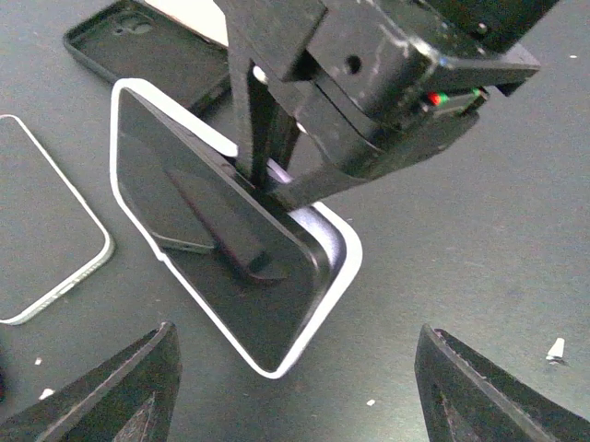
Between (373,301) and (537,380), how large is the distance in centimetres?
8.4

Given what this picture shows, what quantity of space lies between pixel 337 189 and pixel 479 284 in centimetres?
13.4

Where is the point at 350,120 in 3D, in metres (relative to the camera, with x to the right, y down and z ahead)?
(0.010, -0.019, 0.067)

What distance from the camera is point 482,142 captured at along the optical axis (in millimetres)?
239

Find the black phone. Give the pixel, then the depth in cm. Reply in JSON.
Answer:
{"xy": [212, 230], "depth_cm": 14.7}

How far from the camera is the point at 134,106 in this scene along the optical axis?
0.546 ft

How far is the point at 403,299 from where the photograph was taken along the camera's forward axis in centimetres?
19.2

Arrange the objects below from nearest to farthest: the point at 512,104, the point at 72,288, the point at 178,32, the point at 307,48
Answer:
the point at 307,48 < the point at 72,288 < the point at 512,104 < the point at 178,32

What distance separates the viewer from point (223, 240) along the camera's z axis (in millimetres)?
144

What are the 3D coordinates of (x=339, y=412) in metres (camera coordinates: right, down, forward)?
(0.021, 0.089, 0.169)

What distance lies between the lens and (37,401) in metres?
0.18

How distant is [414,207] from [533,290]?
0.08m

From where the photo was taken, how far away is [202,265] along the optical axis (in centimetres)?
16.0

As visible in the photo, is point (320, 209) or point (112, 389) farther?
point (320, 209)

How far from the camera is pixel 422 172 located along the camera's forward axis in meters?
0.23

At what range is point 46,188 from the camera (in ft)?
0.75

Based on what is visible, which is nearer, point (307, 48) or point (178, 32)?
point (307, 48)

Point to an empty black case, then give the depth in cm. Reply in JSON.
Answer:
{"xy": [147, 46], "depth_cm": 29.4}

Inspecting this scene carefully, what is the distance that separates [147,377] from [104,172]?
7.92 inches
